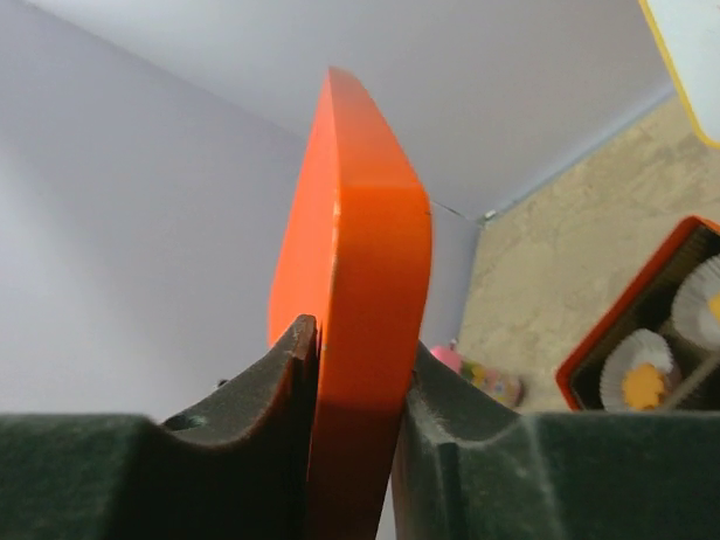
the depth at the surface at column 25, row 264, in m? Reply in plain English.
The surface at column 25, row 264 lies at roughly 0.690 meters from the camera.

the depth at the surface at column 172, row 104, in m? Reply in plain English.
The surface at column 172, row 104 lies at roughly 0.846 meters from the camera.

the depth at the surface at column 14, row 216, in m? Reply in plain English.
The surface at column 14, row 216 lies at roughly 0.704 meters from the camera.

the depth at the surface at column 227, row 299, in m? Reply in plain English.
The surface at column 227, row 299 lies at roughly 0.780 meters from the camera.

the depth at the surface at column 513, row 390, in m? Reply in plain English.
The surface at column 513, row 390 lies at roughly 0.628 meters from the camera.

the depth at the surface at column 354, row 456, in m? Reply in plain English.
The surface at column 354, row 456 lies at roughly 0.094 meters from the camera.

